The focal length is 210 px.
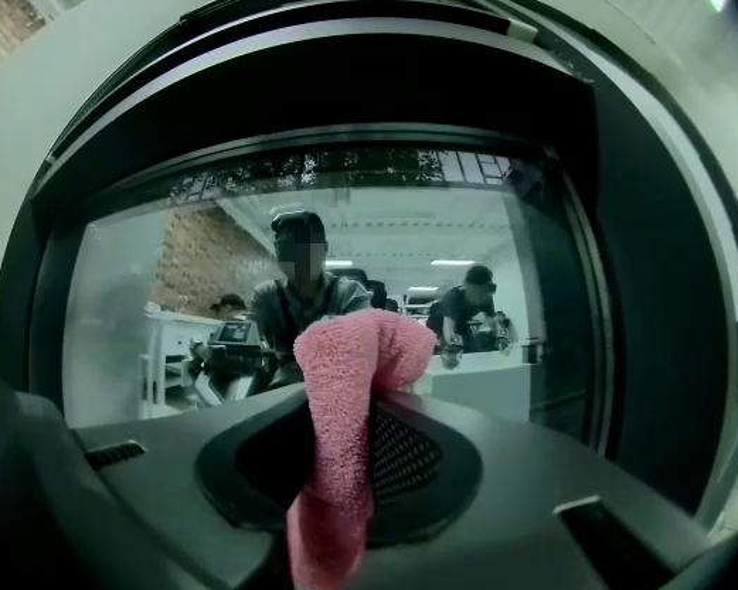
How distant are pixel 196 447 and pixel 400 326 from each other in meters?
0.086

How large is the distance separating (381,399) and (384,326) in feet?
0.103

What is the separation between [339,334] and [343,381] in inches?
0.73

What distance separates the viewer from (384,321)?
0.307 ft

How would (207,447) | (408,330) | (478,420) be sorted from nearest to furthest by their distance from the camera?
(207,447)
(478,420)
(408,330)

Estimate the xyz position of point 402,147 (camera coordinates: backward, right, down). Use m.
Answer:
(-0.162, 0.032, -0.128)

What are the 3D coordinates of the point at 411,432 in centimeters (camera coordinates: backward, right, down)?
(-6.7, 1.5, 4.7)

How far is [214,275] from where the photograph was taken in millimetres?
2435

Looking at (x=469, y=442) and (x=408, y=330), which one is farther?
(x=408, y=330)

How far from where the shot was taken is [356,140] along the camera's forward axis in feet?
0.529

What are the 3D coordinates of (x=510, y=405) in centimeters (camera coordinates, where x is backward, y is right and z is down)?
(-74.4, 57.1, 44.5)

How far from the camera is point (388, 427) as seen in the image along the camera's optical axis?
0.078m

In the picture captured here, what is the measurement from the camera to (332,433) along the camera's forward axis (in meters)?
0.079

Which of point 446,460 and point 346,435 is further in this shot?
point 346,435

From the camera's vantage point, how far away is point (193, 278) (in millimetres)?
2042

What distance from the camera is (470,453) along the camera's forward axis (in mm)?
48

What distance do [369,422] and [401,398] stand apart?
0.018m

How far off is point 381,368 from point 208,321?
237.9cm

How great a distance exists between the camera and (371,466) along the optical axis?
0.087m

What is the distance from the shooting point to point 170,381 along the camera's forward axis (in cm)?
130.8

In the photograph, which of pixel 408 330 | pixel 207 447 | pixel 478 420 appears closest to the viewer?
pixel 207 447

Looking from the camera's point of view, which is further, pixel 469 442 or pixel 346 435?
pixel 346 435

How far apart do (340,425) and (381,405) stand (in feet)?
0.060
